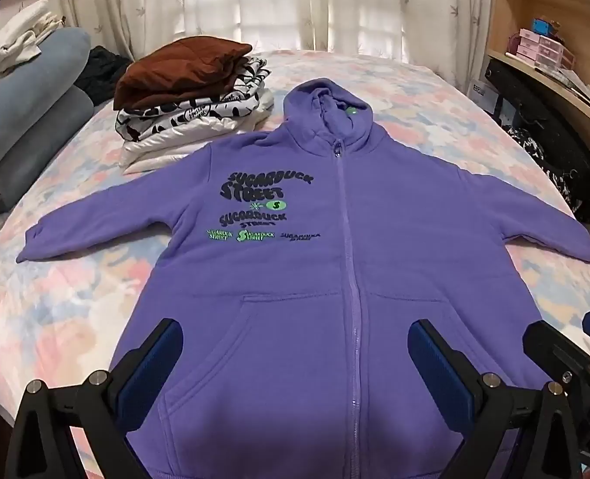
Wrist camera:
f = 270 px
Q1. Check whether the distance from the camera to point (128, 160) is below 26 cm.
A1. No

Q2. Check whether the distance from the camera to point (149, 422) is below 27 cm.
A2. Yes

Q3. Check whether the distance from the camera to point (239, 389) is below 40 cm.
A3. Yes

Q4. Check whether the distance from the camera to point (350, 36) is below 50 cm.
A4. No

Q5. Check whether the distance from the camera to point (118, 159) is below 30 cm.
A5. No

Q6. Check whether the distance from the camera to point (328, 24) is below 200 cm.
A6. Yes

